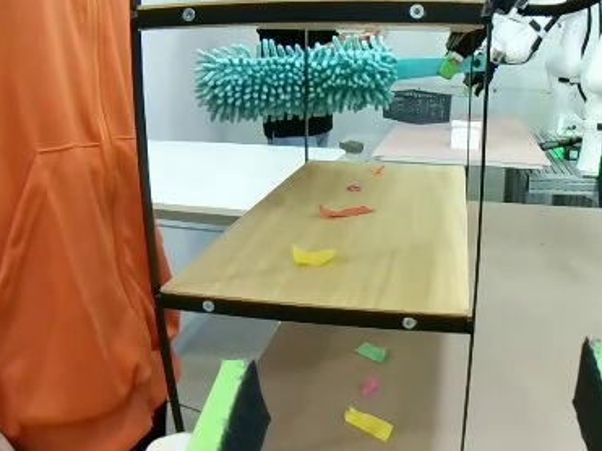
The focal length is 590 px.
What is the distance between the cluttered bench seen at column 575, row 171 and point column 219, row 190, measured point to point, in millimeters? About 1357mm, straight-line.
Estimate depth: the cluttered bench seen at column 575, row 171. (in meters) Around 1.945m.
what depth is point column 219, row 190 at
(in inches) It's about 48.8in away.
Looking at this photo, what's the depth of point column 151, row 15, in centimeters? 32.2cm, roughly.
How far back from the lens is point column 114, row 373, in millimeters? Depth: 589mm.
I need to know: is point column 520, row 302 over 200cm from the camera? no
